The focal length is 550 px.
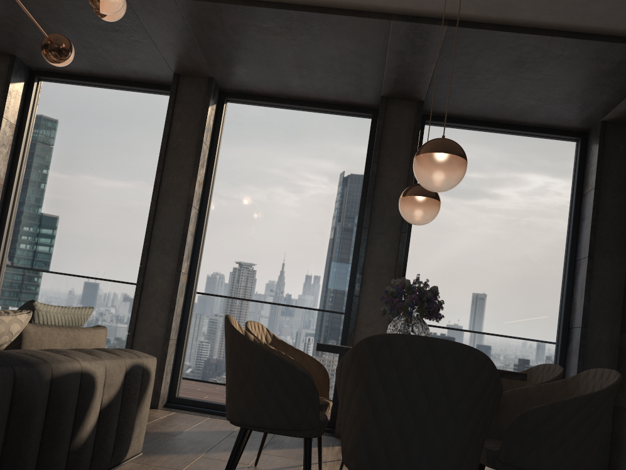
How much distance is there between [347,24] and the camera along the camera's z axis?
13.4ft

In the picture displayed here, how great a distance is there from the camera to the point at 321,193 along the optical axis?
5248 mm

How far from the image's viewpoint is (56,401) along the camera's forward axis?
72.7 inches

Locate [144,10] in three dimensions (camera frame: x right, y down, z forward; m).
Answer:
(-1.25, -1.66, 4.28)

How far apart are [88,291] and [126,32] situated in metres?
2.31

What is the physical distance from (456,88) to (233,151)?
2.09 meters

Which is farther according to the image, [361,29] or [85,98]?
[85,98]

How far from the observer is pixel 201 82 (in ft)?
17.2

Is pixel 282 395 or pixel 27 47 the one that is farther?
pixel 27 47

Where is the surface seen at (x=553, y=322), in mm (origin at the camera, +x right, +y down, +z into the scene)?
(2141, 779, 4886)

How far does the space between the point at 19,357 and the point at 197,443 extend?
6.71 feet

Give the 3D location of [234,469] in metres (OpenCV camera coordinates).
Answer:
(-0.40, 1.20, 2.75)

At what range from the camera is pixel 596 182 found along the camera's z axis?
15.8 feet

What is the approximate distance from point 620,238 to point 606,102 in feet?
3.72

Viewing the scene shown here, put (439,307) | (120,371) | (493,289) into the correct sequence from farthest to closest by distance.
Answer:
(493,289) > (439,307) > (120,371)

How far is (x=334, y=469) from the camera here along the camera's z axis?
334cm

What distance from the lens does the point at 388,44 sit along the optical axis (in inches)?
167

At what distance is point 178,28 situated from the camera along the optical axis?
4463mm

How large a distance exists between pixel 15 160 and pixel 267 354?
14.5 ft

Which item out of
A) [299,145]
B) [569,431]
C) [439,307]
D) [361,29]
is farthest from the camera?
[299,145]

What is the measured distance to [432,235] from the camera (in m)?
5.11

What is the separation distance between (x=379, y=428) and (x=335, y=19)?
3.19 meters

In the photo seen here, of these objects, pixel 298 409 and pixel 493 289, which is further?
pixel 493 289
